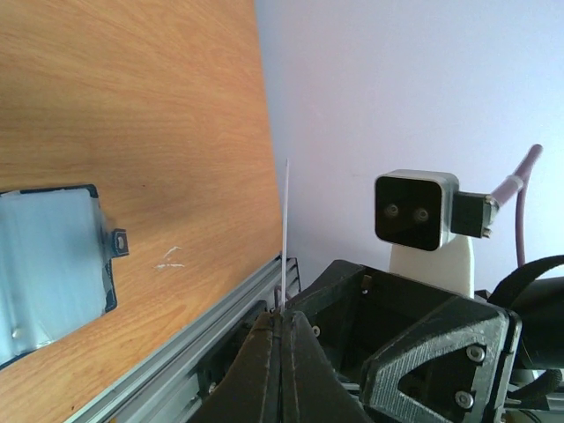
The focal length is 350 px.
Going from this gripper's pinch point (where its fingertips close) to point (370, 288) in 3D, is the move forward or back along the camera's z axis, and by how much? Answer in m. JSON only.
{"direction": "forward", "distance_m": 0.110}

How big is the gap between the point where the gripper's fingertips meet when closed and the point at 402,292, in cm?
11.9

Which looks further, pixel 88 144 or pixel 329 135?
pixel 329 135

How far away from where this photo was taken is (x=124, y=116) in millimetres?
315

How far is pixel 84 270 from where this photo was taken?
0.820ft

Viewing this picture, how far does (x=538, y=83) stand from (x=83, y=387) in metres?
0.747

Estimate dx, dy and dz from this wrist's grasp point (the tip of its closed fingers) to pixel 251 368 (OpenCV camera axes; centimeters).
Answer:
(-0.6, -0.4, -3.1)

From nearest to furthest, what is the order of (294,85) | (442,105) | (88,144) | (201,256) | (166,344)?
1. (88,144)
2. (166,344)
3. (201,256)
4. (442,105)
5. (294,85)

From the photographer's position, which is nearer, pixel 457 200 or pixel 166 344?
pixel 457 200

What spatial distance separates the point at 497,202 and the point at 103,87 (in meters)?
0.308

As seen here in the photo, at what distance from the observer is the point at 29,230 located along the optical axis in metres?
0.215

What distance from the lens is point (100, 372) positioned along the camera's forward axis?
267 mm

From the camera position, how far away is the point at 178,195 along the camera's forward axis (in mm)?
382

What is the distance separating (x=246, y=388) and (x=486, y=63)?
2.344 ft

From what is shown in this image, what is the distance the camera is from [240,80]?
1.861ft

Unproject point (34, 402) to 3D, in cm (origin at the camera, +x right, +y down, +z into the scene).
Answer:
(-15.6, 12.4, 21.9)

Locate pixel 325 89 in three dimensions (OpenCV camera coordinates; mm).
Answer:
(92, -238, 686)

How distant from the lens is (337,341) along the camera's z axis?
19.8 centimetres

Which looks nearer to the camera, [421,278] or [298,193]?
[421,278]

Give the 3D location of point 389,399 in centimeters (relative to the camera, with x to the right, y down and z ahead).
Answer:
(4.0, 7.0, 12.5)

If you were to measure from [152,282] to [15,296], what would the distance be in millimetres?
133

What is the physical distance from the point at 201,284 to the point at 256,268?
0.538ft

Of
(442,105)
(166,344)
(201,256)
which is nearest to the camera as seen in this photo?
(166,344)

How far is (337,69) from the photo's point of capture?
0.675m

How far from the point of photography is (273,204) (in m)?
0.668

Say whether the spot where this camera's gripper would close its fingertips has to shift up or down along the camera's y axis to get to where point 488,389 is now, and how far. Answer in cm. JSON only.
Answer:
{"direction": "down", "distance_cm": 4.8}
